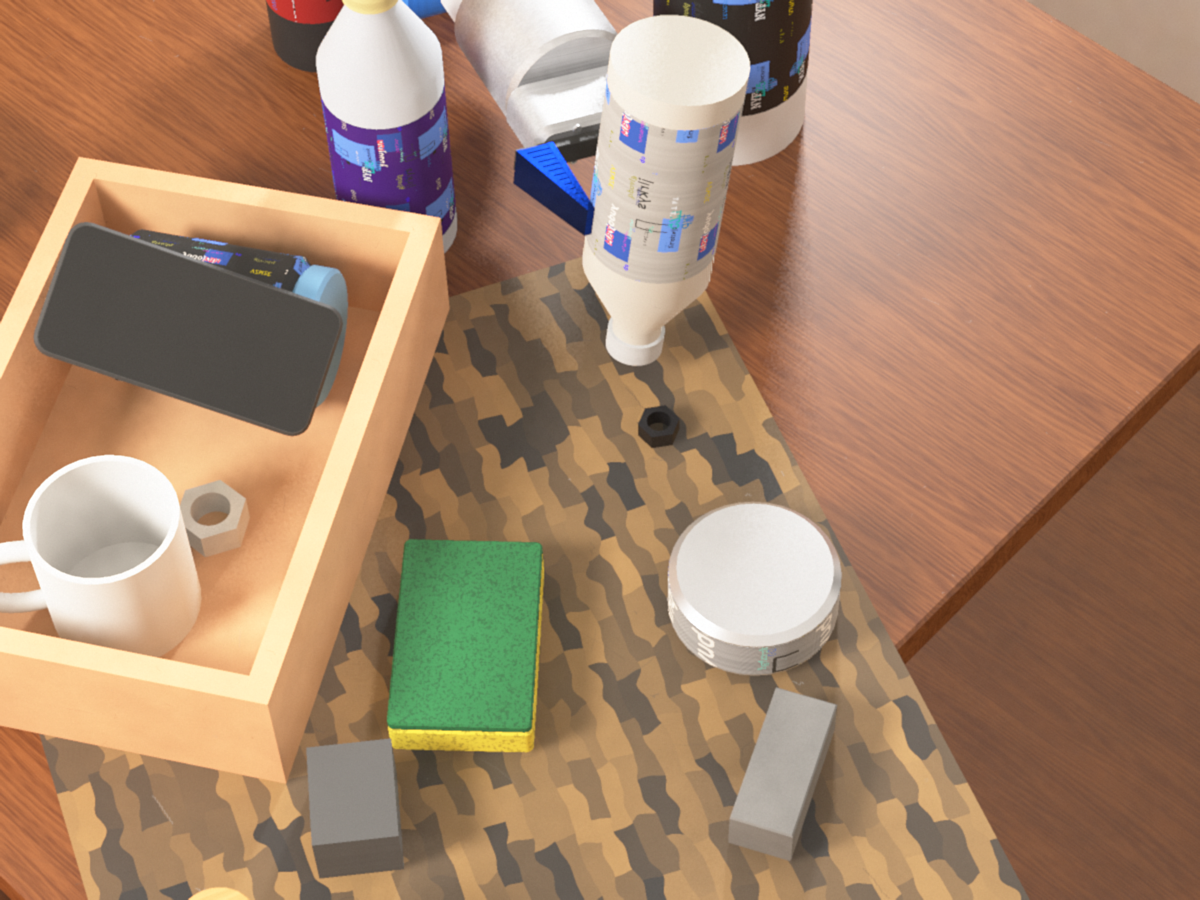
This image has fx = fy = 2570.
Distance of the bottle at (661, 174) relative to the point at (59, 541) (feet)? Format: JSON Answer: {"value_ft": 1.1}
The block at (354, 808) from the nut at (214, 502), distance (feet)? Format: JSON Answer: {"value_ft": 0.7}
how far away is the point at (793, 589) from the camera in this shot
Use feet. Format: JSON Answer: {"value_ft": 4.1}
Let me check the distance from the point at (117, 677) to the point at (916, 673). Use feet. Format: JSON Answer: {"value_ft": 3.6}
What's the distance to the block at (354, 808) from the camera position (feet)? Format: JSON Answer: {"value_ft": 3.9}
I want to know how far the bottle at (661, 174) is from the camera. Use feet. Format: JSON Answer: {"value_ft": 4.0}
